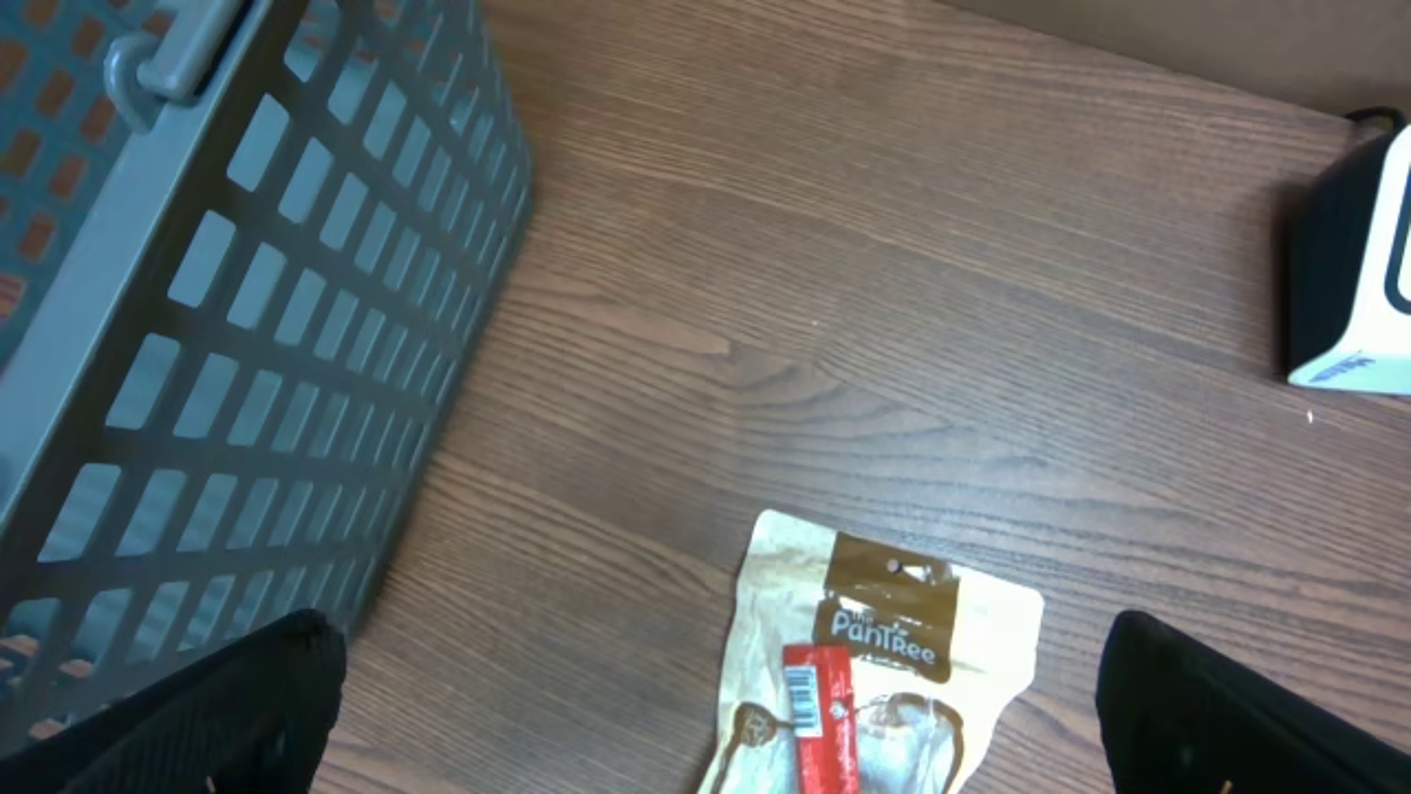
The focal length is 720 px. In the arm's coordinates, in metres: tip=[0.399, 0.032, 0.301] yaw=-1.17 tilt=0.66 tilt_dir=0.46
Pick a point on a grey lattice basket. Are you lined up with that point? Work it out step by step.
Grey lattice basket: at (232, 373)
Going straight down, the gripper lands at: (734, 574)
Offset right in the picture ≈ -0.150 m
Offset up in the picture ≈ 0.065 m
Picture right, in the arm's axes = (cos(yaw), sin(yaw)) = (cos(-1.17), sin(-1.17)) = (0.390, -0.921)
Picture up, in the arm's axes = (-sin(yaw), cos(yaw)) = (0.921, 0.390)
Move = offset right × picture right + offset up × picture up = -0.150 × (0.390, -0.921) + 0.065 × (0.921, 0.390) = (0.001, 0.164) m
Goal = tip + move = (0.399, 0.032) + (0.001, 0.164) = (0.400, 0.196) m
Length of the move = √(0.001² + 0.164²) = 0.164 m
Lined up (within 0.02 m)? 0.164 ≥ 0.02, so no
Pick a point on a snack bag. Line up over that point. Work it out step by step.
Snack bag: at (885, 638)
Going straight down, the gripper lands at: (734, 574)
Offset right in the picture ≈ 0.076 m
Offset up in the picture ≈ -0.030 m
Picture right, in the arm's axes = (cos(yaw), sin(yaw)) = (cos(-1.17), sin(-1.17)) = (0.390, -0.921)
Picture up, in the arm's axes = (-sin(yaw), cos(yaw)) = (0.921, 0.390)
Move = offset right × picture right + offset up × picture up = 0.076 × (0.390, -0.921) + (-0.030) × (0.921, 0.390) = (0.002, -0.082) m
Goal = tip + move = (0.399, 0.032) + (0.002, -0.082) = (0.401, -0.050) m
Length of the move = √(0.002² + (-0.082)²) = 0.082 m
Lined up already (within 0.02 m)? 0.082 ≥ 0.02, so no
